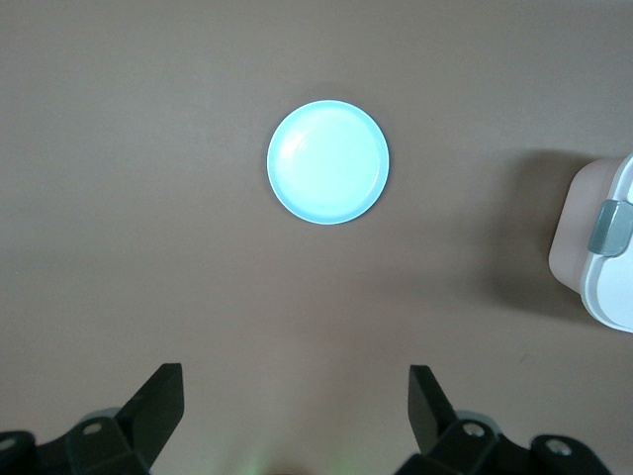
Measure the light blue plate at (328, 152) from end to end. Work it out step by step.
Real size ~ 18.5 cm
Endpoints: (327, 100), (327, 224)
Size in pixels = 224 - 100 = 124 px
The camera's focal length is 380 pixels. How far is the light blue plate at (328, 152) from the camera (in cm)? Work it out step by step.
Depth = focal length * real size / size in pixels = 380 * 18.5 / 124 = 56.7 cm
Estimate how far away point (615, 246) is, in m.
0.444
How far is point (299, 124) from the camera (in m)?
0.580
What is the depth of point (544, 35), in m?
0.548
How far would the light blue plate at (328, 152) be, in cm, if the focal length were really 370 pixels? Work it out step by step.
Depth = focal length * real size / size in pixels = 370 * 18.5 / 124 = 55.2 cm
